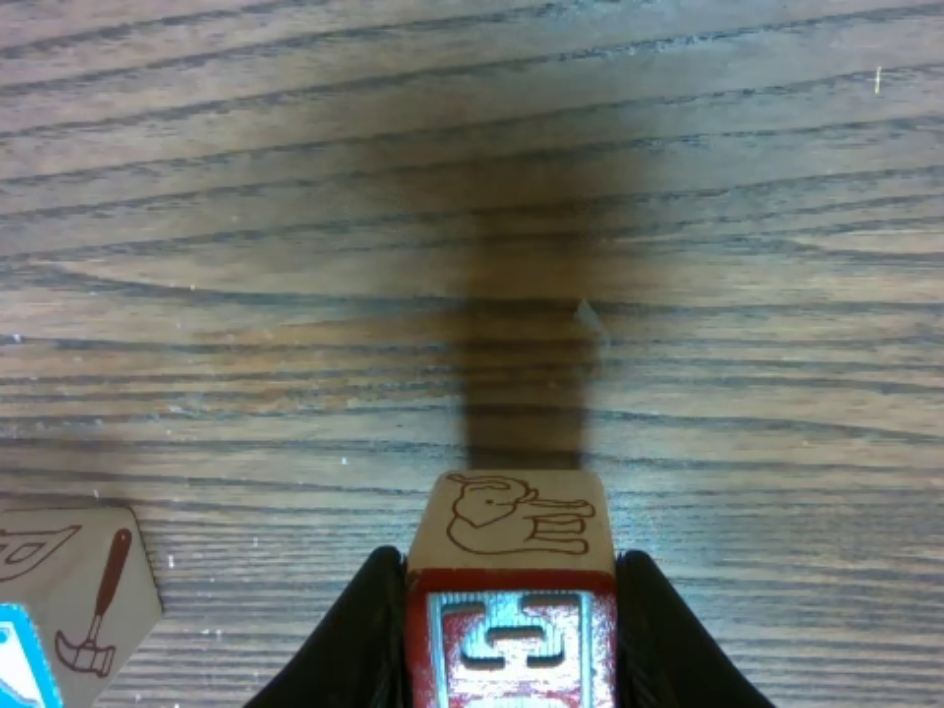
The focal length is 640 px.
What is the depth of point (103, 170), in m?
0.11
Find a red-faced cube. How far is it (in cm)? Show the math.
Position in the image: (510, 559)
Endpoints: (408, 590), (614, 590)
Apparent size = 614 − 408 = 206 px
Actual size ≈ 2.7 cm
Depth = focal length × actual size ÷ apparent size = 640 × 2.7 ÷ 206 = 8.4 cm
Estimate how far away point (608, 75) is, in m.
0.11
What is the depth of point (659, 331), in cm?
12.1
